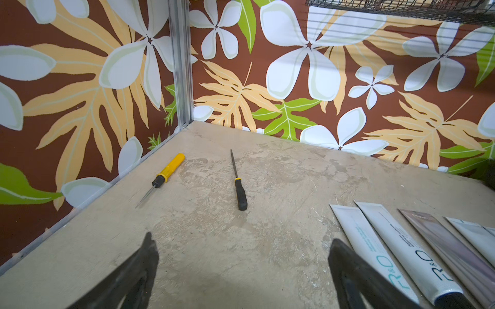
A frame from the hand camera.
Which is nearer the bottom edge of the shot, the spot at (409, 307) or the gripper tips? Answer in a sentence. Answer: The spot at (409, 307) is nearer the bottom of the shot than the gripper tips.
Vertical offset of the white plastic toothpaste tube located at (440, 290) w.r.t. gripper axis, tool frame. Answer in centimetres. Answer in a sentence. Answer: Jog 11.7 cm down.
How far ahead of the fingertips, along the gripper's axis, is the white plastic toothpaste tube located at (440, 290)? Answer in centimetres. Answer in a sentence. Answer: I'd say 3.9 cm.
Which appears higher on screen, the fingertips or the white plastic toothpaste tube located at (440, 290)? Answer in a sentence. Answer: In the frame, the fingertips appear higher than the white plastic toothpaste tube located at (440, 290).
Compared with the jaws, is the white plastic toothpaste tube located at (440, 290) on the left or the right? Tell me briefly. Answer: Right, that's it.
